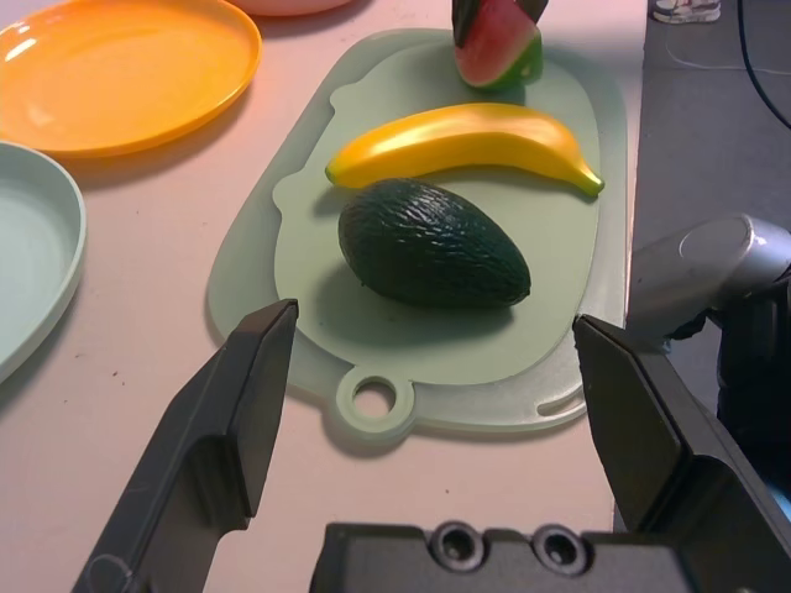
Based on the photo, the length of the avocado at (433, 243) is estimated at 9.3 centimeters.
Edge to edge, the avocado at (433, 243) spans 5.3 centimeters.
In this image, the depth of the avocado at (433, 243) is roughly 20.7 centimeters.
